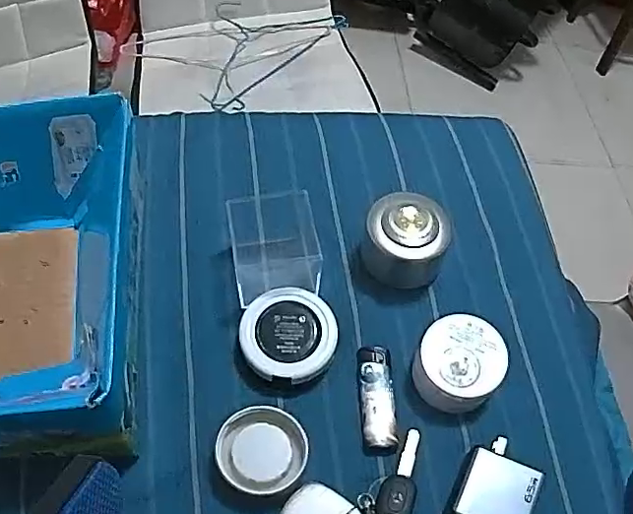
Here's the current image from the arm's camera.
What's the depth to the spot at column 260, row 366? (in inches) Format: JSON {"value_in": 16.9}
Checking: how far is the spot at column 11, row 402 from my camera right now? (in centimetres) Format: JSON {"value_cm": 31.7}
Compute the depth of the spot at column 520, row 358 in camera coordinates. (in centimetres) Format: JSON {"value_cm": 46.5}
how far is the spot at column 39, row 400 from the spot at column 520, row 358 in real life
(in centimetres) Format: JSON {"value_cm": 35.6}
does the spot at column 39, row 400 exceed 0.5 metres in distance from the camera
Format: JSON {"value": false}
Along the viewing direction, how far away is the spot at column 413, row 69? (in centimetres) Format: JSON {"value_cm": 177.7}
